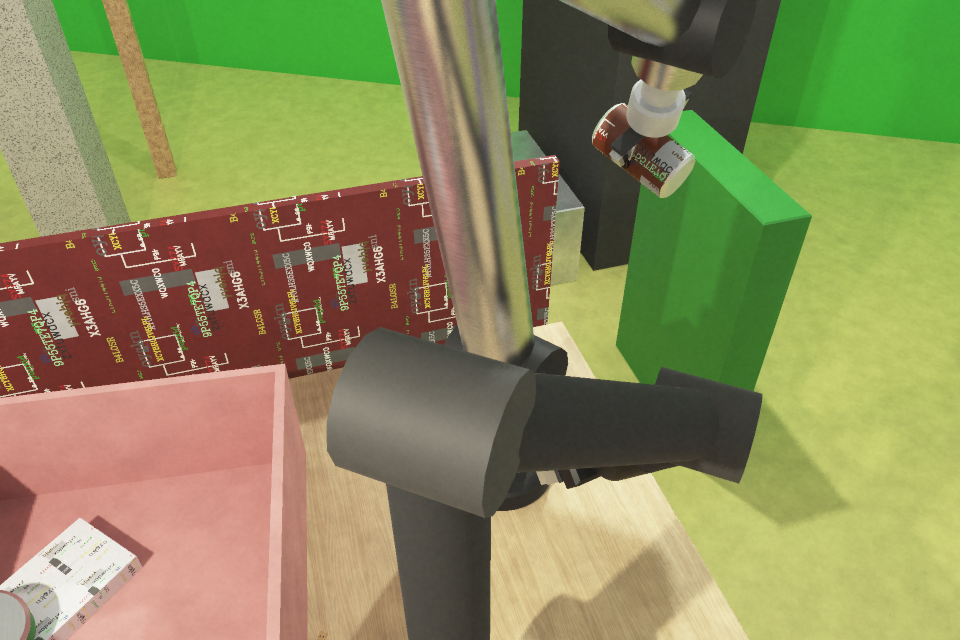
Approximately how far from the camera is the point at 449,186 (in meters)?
0.636

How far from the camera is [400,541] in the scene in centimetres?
45.4

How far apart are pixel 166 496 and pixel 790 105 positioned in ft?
11.525

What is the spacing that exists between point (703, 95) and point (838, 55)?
54.64 inches

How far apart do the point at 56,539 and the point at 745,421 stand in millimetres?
792

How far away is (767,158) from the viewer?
3511 millimetres

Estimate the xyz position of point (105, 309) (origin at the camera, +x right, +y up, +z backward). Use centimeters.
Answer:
(-52.4, 1.5, -108.1)

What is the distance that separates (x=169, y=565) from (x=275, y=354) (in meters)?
0.390

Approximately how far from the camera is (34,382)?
1.123m

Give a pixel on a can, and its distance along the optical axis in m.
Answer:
(650, 154), 0.955 m

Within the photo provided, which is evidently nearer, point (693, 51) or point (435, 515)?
point (435, 515)

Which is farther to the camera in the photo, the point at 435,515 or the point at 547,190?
the point at 547,190

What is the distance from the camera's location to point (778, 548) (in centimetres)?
200.1

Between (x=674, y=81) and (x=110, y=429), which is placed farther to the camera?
(x=110, y=429)

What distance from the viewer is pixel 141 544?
3.078 ft

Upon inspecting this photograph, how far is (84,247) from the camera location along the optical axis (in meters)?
1.013

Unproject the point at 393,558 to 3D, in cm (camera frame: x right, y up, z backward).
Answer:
(-10.4, -28.6, -92.7)

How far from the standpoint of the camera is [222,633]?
2.801 ft
